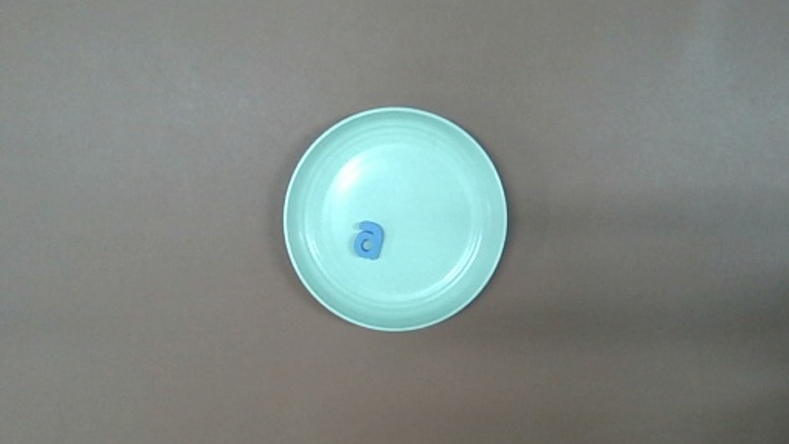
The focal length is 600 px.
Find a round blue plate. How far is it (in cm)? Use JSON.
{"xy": [396, 211], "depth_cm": 55.3}
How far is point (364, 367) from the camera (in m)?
0.59
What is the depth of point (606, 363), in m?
0.59
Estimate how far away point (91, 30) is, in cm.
52.4
